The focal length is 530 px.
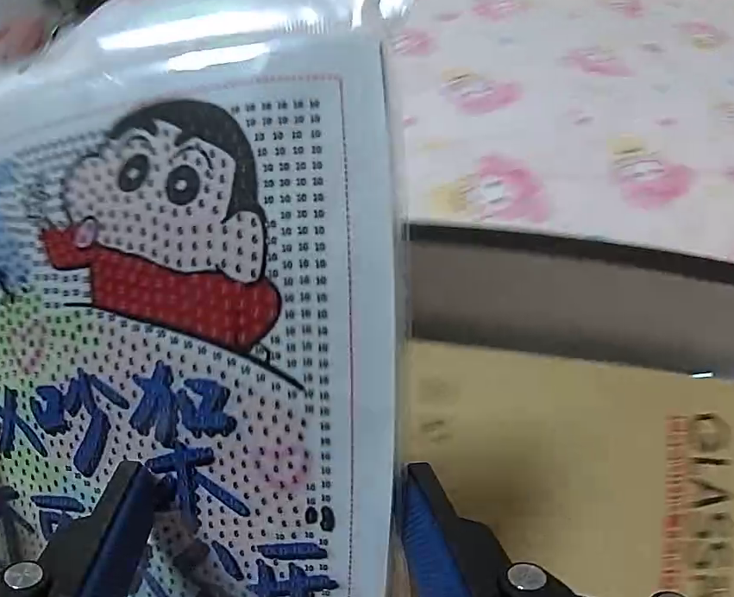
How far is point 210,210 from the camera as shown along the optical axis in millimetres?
108

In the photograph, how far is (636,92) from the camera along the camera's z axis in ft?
1.689

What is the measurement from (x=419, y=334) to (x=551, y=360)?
8.9 centimetres

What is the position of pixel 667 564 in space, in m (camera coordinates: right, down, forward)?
(0.163, 0.131, 0.219)

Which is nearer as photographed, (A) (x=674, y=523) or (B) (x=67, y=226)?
(B) (x=67, y=226)

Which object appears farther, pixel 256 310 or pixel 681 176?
pixel 681 176

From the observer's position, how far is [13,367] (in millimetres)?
110

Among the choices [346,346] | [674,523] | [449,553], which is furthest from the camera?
[674,523]

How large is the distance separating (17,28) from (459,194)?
2087 millimetres

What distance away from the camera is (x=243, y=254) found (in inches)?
4.20

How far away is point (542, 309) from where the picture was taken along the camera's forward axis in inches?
12.95

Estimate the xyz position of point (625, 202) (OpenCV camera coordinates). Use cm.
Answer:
(22.7, -8.4, 41.9)

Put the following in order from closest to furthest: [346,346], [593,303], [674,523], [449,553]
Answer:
[449,553], [346,346], [674,523], [593,303]

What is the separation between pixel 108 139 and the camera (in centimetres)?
11.1

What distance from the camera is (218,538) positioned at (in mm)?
106

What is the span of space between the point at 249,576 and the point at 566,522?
0.198 m

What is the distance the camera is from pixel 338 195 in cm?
10.6

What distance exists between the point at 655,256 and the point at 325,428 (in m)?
0.280

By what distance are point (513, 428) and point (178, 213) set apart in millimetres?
233

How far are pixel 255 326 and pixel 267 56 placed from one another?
0.059m

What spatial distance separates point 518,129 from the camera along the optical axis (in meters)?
0.491

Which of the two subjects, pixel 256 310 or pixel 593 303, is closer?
pixel 256 310

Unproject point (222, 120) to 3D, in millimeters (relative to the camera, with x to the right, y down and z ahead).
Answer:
(-30, -39, 109)
